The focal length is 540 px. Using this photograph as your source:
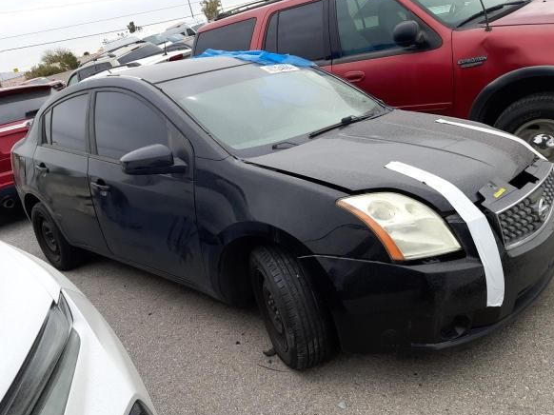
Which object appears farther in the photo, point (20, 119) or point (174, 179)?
point (20, 119)

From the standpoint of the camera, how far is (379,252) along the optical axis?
221 centimetres

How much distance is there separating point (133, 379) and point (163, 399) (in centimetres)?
115

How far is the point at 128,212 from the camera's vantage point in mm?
3366

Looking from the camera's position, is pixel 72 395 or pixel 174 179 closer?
pixel 72 395

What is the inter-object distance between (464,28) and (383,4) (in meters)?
0.73

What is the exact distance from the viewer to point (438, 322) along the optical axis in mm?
2220

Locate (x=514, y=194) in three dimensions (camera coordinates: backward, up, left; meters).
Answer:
(-2.40, 0.06, -1.05)

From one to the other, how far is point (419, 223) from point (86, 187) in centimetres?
241

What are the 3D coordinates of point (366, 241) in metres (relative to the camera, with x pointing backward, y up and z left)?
(-2.23, -0.14, -0.37)

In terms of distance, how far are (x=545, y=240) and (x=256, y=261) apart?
1329 mm

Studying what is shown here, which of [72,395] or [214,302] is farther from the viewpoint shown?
[214,302]

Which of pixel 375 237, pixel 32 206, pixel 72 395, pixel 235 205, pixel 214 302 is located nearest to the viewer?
pixel 72 395

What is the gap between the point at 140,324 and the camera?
3569 mm

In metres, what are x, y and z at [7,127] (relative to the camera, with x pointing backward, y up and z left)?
(-6.46, 0.96, 3.24)

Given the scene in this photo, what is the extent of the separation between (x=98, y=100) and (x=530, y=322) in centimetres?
298

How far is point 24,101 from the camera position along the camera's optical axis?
270 inches

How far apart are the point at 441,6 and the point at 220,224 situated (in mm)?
2953

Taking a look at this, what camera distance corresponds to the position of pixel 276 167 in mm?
2620

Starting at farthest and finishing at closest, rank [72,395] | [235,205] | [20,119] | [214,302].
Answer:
[20,119] → [214,302] → [235,205] → [72,395]

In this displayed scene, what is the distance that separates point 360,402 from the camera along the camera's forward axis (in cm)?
242

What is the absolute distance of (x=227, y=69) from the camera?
362 centimetres

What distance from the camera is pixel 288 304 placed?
2.46 m
